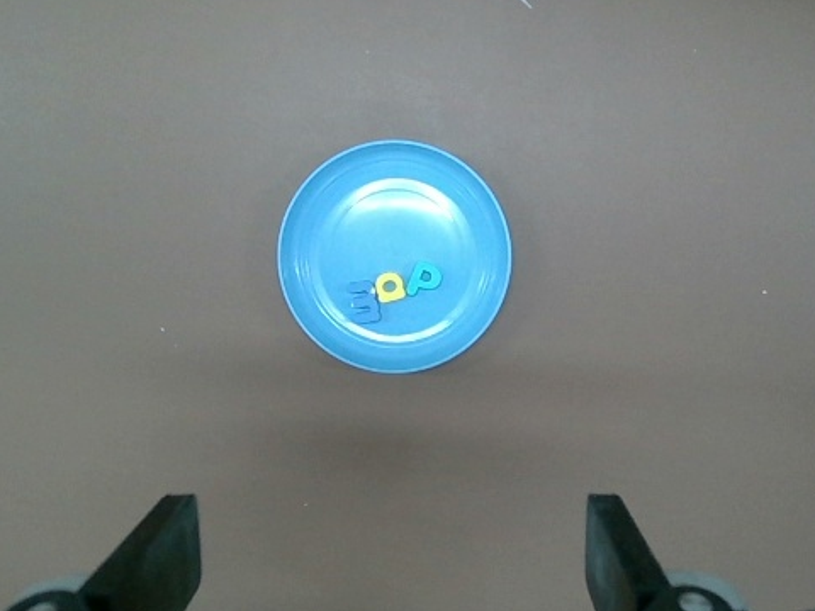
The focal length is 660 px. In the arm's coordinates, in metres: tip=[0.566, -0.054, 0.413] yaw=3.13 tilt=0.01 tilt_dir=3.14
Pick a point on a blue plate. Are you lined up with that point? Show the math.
Blue plate: at (394, 236)
Where the gripper would land: (422, 290)
Offset right in the image: about -0.024 m
Offset up in the image: about 0.047 m
Image right, in the arm's axes = (cos(yaw), sin(yaw)) = (cos(3.13), sin(3.13)) = (-1.000, 0.012)
Image up, in the arm's axes = (-sin(yaw), cos(yaw)) = (-0.012, -1.000)
Move = offset right * image right + offset up * image up = -0.024 * (-1.000, 0.012) + 0.047 * (-0.012, -1.000) = (0.023, -0.047) m
Goal = tip + move = (0.566, -0.054) + (0.023, -0.047) = (0.589, -0.101) m
Distance to move = sqrt(0.023^2 + (-0.047)^2) = 0.052 m
Lined up (within 0.02 m)? 0.052 >= 0.02, so no
